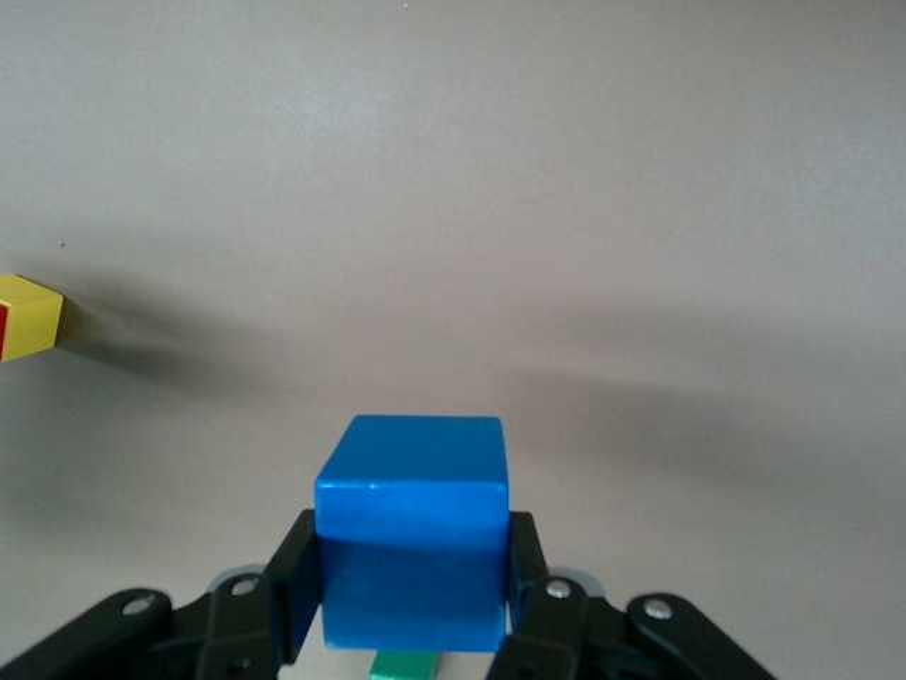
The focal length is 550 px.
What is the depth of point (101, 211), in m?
0.43
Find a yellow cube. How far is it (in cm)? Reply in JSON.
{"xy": [29, 313], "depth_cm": 42.7}
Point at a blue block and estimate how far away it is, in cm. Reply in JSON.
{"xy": [411, 546], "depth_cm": 13.3}
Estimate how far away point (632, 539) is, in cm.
44.2
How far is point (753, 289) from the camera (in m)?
0.38
